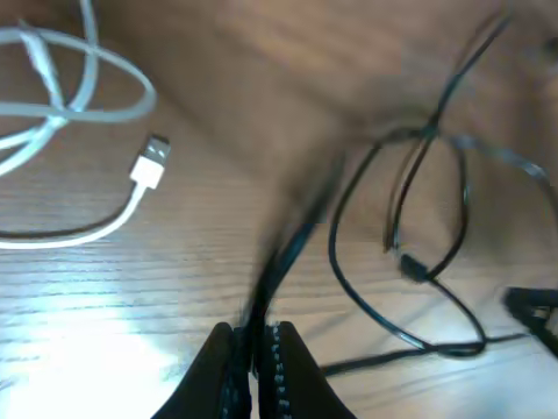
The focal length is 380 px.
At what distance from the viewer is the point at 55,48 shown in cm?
18.1

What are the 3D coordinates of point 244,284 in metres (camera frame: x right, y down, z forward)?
(-0.023, 0.050, 0.251)

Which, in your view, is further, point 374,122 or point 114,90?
point 374,122

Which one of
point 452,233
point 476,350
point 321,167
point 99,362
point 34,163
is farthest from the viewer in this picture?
point 476,350

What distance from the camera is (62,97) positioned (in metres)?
0.184

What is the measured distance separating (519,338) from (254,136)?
385 millimetres

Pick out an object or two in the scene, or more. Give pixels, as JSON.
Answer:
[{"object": "white cord", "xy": [150, 165]}]

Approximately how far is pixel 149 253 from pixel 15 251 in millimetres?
67

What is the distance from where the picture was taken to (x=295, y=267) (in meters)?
0.270

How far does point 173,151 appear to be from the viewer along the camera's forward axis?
0.710 feet

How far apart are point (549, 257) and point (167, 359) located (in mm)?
428

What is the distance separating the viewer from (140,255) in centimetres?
21.4

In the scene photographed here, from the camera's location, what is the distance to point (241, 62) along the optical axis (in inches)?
9.07

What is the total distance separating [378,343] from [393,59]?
22.7cm

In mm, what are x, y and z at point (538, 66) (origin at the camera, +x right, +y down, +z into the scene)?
(254, -140, 385)

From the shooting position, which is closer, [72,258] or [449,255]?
[72,258]

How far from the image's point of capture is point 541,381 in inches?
18.27

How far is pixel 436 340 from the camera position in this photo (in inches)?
14.12
